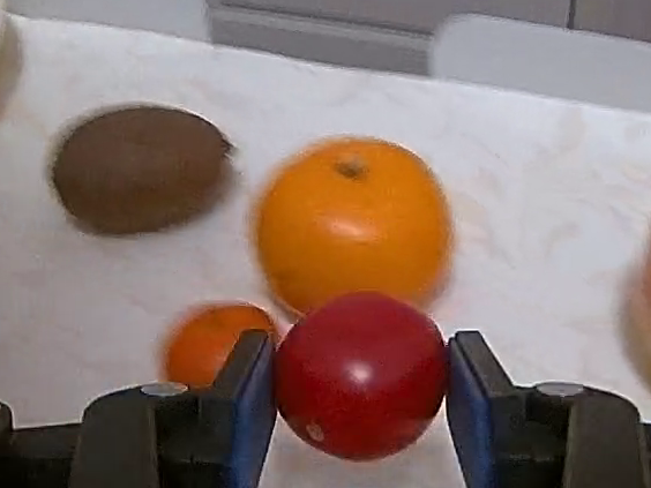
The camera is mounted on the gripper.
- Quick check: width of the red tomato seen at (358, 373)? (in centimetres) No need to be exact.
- approx. 3 cm
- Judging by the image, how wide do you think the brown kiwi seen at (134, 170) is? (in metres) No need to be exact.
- approx. 0.06 m
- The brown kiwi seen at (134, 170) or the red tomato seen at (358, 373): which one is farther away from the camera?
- the brown kiwi
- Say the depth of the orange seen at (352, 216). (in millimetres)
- approx. 244 mm
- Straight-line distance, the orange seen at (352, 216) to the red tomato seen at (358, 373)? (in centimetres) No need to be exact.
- approx. 12 cm
